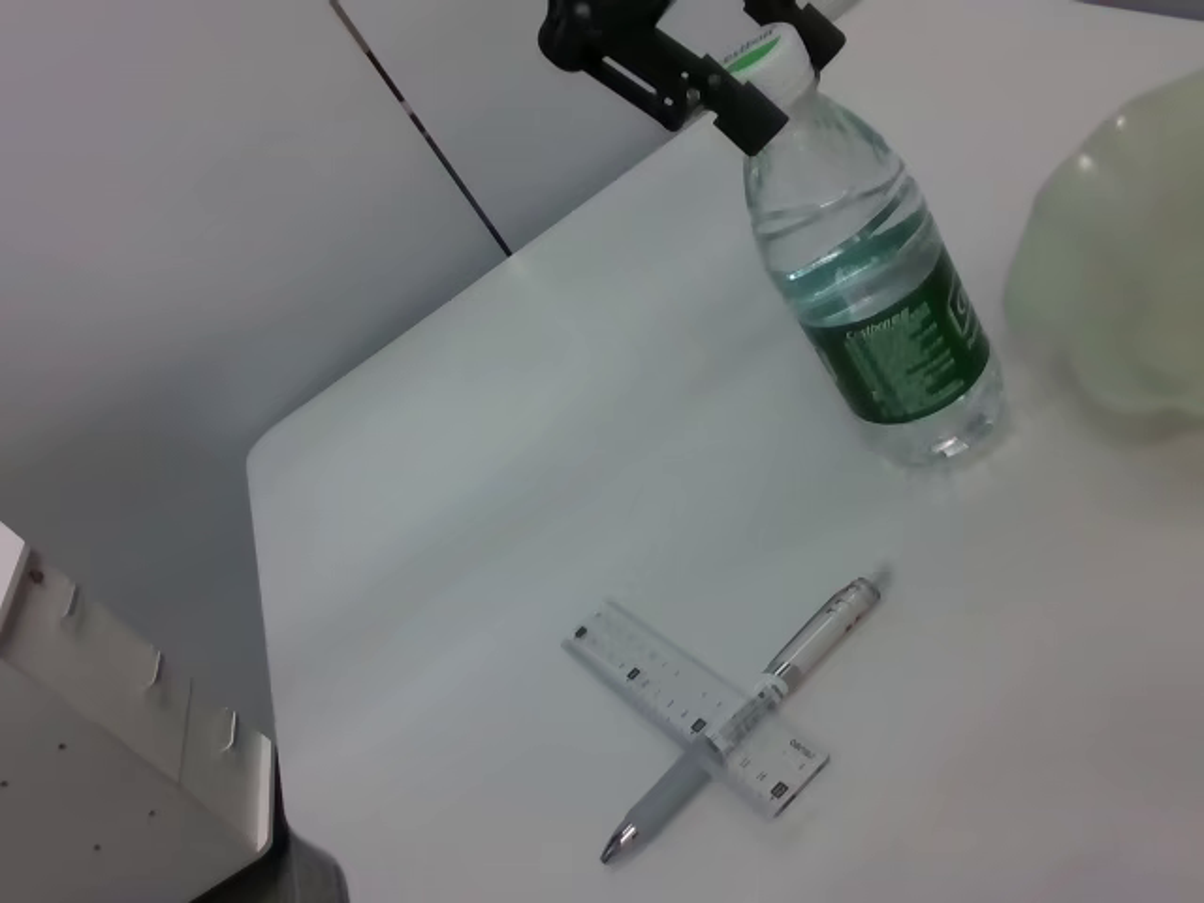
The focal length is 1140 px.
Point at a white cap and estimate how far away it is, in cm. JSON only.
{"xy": [772, 61], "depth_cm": 36.9}
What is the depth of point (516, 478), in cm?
60.8
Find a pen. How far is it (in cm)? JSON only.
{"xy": [855, 601], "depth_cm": 41.6}
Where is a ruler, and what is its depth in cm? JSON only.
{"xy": [728, 725], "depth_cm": 40.1}
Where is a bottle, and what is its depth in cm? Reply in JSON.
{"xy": [855, 254], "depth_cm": 39.5}
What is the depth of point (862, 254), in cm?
39.4
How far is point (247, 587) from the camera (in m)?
0.879
